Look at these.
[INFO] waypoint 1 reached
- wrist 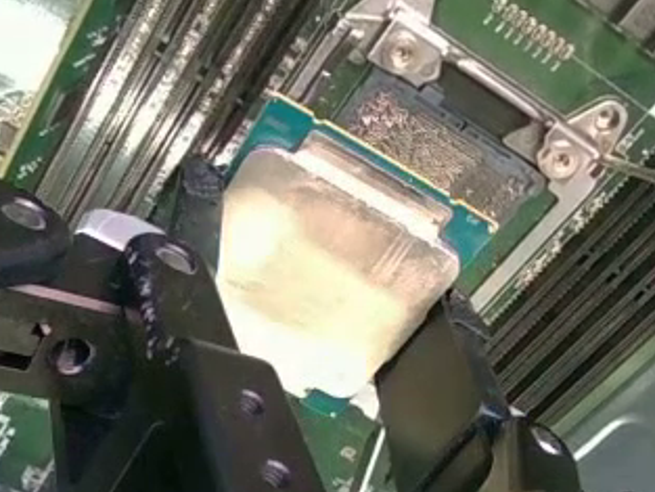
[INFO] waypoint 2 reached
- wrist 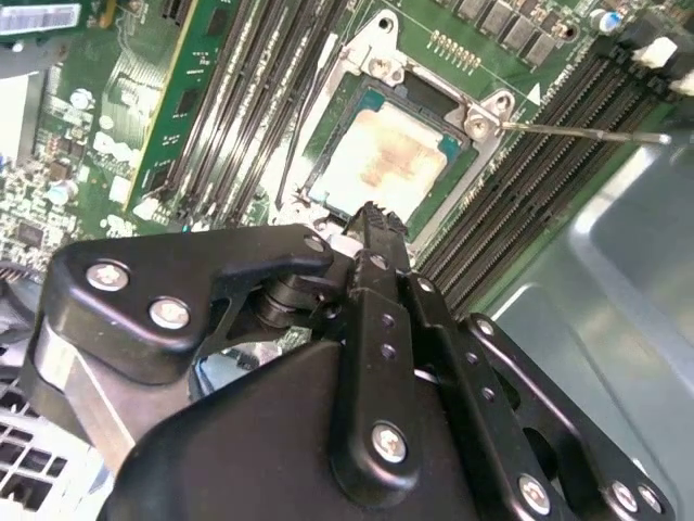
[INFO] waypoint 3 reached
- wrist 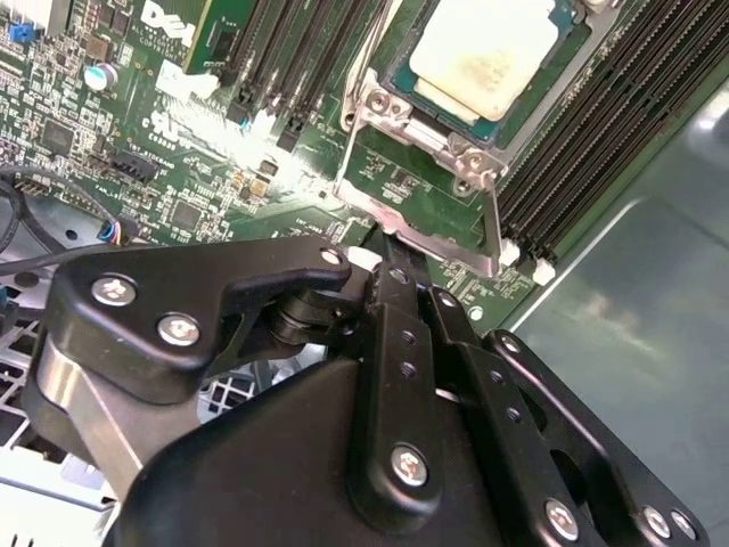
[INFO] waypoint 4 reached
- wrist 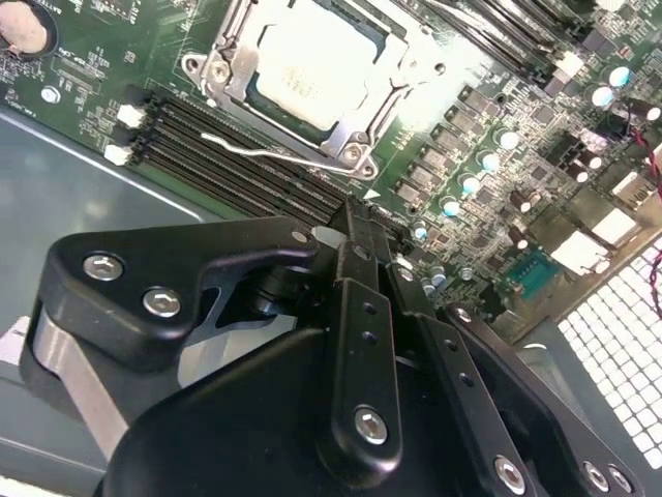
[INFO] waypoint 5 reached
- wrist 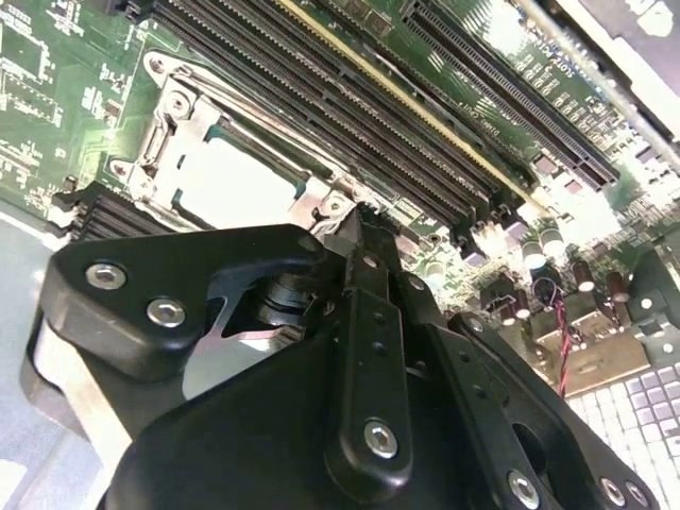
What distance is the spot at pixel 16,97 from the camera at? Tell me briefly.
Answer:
About 167 mm.
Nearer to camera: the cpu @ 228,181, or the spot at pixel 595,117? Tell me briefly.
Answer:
the spot at pixel 595,117
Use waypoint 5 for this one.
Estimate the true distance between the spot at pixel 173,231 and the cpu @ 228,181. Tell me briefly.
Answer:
About 48 mm.
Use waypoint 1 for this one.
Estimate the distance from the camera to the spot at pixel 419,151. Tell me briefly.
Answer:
Looks like 198 mm.
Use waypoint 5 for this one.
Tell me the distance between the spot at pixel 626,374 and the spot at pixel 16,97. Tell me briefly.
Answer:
~268 mm
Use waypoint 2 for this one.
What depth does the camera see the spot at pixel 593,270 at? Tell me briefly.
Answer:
Depth: 180 mm.
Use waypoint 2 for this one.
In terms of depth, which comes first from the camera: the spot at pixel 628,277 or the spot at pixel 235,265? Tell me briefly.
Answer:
That's the spot at pixel 235,265.
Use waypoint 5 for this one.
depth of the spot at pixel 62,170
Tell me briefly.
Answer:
Approximately 189 mm.
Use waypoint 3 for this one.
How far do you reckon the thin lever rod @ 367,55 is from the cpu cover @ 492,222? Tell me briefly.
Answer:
Roughly 84 mm in a straight line.
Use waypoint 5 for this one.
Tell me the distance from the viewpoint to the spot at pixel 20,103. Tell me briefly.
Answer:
About 169 mm from the camera.
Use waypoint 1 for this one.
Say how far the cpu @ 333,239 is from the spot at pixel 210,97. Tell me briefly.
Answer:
I get 65 mm.
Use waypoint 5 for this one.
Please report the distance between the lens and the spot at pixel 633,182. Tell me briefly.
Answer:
Around 149 mm.
